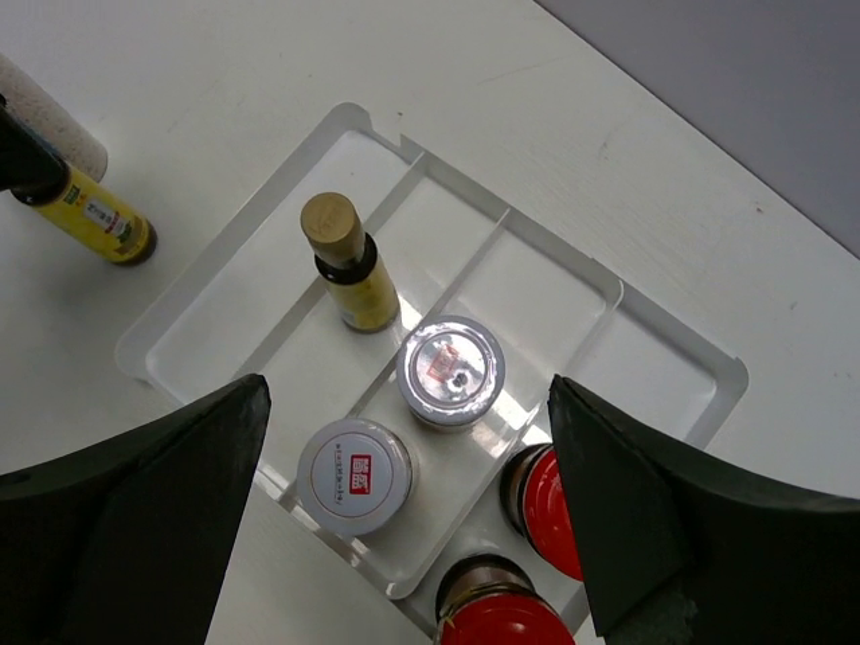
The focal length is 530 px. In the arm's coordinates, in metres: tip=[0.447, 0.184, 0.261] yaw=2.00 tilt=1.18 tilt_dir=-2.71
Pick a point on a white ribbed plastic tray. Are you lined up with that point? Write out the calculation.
White ribbed plastic tray: pixel (249, 308)
Going straight down, the gripper lands at: (425, 449)
Gap right in the image ~ -0.138 m
Gap up in the image ~ 0.106 m
Image right, in the arm's axes = (cos(yaw), sin(yaw)) = (cos(2.00), sin(2.00)) = (-0.416, 0.909)
Image up, in the arm's axes = (-sin(yaw), cos(yaw)) = (-0.909, -0.416)
Move = gap right * image right + gap up * image up = -0.138 * (-0.416, 0.909) + 0.106 * (-0.909, -0.416) = (-0.039, -0.170) m
Target = tip + move = (0.447, 0.184) + (-0.039, -0.170) = (0.408, 0.014) m
Distance to move = sqrt((-0.039)**2 + (-0.170)**2) = 0.174 m
Lined up (within 0.02 m)? 0.174 >= 0.02, so no
